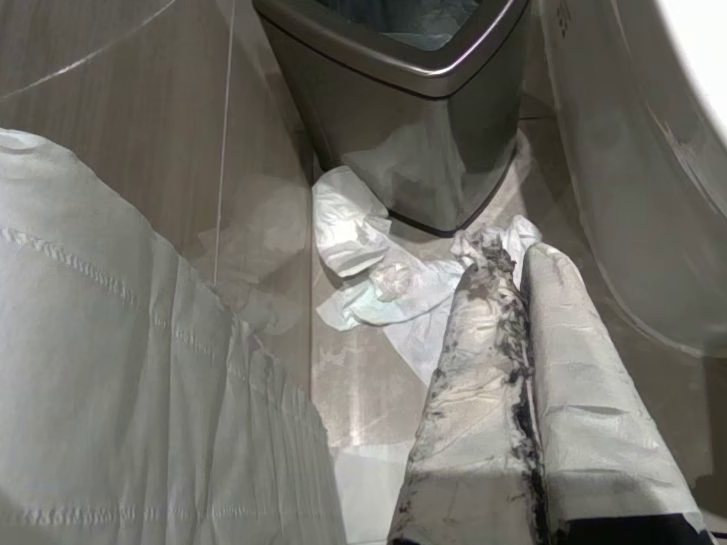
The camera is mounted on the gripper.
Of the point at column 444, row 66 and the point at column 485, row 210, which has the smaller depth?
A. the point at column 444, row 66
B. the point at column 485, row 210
A
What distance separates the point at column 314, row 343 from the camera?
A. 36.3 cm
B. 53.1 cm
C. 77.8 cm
C
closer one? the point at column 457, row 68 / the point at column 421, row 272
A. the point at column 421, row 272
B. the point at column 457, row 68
B
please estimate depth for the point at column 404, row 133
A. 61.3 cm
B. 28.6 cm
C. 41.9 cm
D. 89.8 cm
A
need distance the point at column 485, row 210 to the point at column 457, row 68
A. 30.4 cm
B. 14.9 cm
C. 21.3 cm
A
